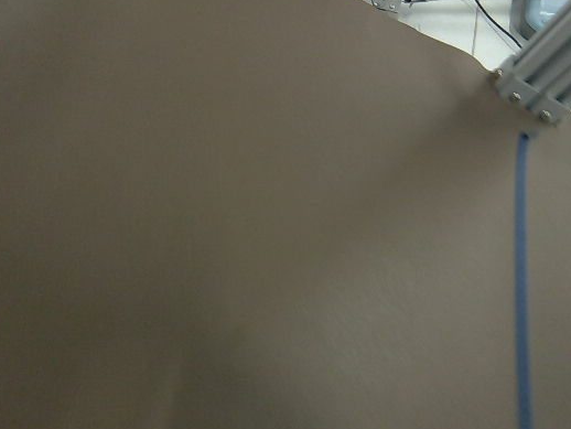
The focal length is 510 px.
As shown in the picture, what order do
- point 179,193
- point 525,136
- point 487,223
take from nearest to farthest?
point 179,193, point 487,223, point 525,136

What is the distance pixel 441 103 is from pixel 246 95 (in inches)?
6.70

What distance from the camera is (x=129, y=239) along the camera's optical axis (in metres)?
0.269

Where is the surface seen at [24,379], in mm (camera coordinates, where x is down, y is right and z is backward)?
(70, -110, -223)

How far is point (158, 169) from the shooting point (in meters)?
0.294

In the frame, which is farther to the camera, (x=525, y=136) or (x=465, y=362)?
(x=525, y=136)

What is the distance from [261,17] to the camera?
385 millimetres

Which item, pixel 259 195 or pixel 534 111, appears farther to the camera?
pixel 534 111

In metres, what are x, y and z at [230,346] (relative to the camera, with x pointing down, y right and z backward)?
(0.066, -0.027, -0.260)

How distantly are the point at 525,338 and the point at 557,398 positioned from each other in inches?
1.56

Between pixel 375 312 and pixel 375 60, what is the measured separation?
21.5 centimetres

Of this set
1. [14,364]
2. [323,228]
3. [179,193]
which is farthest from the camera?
[323,228]

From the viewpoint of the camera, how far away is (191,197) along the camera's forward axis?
0.292 metres

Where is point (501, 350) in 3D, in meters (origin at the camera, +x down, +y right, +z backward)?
(0.085, 0.135, -0.317)

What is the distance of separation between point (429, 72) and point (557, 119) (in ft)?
0.413

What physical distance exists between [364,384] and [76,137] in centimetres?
20.6

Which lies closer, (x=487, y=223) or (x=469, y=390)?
(x=469, y=390)

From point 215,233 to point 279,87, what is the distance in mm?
126

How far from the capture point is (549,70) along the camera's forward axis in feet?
1.337

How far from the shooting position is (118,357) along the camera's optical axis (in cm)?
24.1

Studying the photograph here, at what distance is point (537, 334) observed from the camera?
1.094 ft

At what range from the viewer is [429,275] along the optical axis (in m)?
0.326

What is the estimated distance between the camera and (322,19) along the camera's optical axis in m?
0.411
